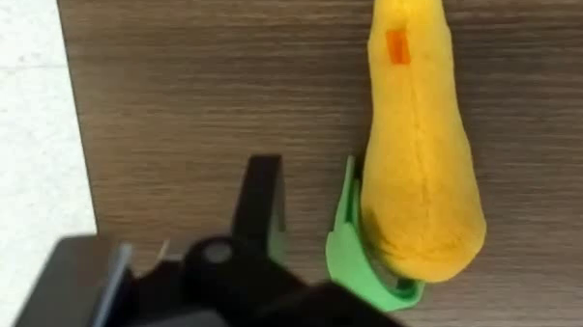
The carrot at [420, 133] and pixel [33, 192]: which is further from the camera?
a. pixel [33, 192]
b. the carrot at [420, 133]

a

Between pixel [347, 255] and pixel [223, 244], which is at greater depth?
a. pixel [223, 244]
b. pixel [347, 255]

b

Which is nearer in depth, pixel [472, 238] or pixel [212, 35]?
a. pixel [472, 238]
b. pixel [212, 35]

a

I want to know how far pixel [269, 137] is from the camera.
a. 10.8 inches
b. 19.3 inches

a

Along the viewing direction, how far away is pixel [497, 204]?
a. 10.5 inches
b. 16.6 inches

a

I'm wondering how far the carrot at [420, 133] is from pixel [212, 35].
a. 2.4 inches
b. 4.2 inches
c. 7.2 inches
d. 1.4 inches

b

